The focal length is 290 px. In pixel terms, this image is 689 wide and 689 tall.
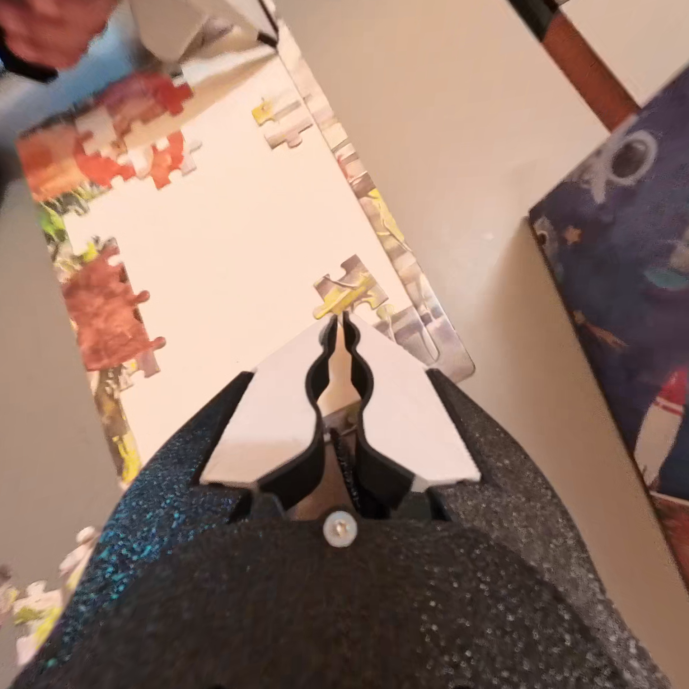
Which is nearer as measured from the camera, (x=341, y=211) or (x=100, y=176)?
(x=341, y=211)

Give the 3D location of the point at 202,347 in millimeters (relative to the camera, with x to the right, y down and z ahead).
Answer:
(-88, 2, 178)

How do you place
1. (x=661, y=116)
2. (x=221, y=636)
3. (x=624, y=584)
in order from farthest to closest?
(x=624, y=584) → (x=661, y=116) → (x=221, y=636)

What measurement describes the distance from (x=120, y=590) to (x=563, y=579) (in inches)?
2.90

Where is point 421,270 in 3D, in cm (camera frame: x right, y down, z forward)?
(4.4, -4.2, 16.6)

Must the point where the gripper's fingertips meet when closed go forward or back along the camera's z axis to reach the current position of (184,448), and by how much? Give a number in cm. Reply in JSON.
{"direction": "back", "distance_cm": 8.2}

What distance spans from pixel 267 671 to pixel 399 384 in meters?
0.066

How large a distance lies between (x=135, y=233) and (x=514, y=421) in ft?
0.855

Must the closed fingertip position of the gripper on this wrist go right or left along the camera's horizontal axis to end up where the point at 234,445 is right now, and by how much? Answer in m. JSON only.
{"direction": "left", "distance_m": 0.026}

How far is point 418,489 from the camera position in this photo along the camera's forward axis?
6.3 cm

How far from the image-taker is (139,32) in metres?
0.170

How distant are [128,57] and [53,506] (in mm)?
316

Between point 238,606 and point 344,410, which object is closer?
point 238,606

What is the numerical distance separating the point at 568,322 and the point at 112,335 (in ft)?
0.890

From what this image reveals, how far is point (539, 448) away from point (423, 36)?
257mm

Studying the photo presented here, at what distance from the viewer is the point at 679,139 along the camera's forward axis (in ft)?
0.312

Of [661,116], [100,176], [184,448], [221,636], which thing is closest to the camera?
[221,636]

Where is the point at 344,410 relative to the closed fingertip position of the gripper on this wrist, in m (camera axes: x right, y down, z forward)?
(0.001, 0.052, 0.010)

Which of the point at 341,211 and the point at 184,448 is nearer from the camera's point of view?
the point at 184,448

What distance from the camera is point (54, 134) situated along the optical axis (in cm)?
21.6

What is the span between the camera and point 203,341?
17.9 cm

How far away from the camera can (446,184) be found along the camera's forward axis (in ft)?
0.560

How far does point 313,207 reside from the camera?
0.180 meters

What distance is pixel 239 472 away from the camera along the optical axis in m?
0.065

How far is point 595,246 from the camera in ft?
0.425

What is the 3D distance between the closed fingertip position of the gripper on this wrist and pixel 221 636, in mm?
126

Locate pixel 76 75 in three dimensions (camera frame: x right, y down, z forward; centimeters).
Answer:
(-20.5, -20.5, 22.1)
